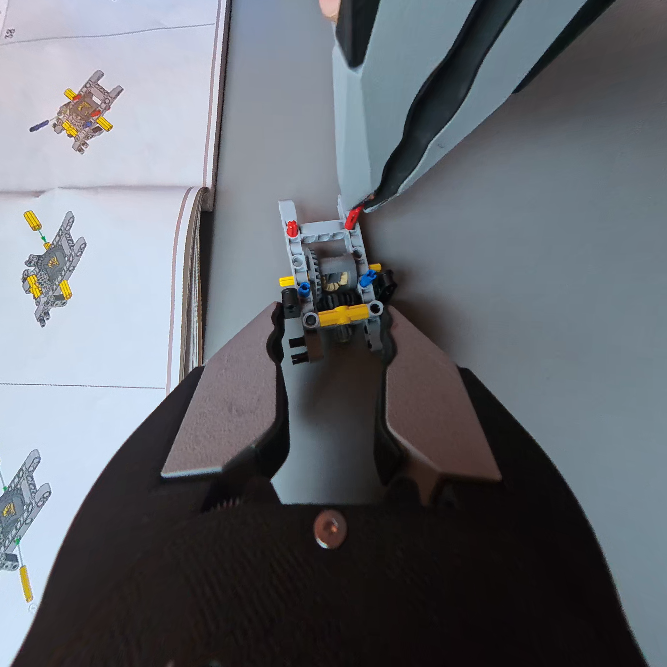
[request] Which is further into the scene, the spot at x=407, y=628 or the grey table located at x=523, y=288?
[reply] The grey table located at x=523, y=288.
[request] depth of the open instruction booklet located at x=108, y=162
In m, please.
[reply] 0.179 m.
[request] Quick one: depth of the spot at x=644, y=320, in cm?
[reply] 14.5 cm.
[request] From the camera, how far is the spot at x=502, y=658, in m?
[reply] 0.037 m.
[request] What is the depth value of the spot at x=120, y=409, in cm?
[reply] 14.7 cm.
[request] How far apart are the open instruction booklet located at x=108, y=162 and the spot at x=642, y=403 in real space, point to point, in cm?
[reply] 33.2 cm.
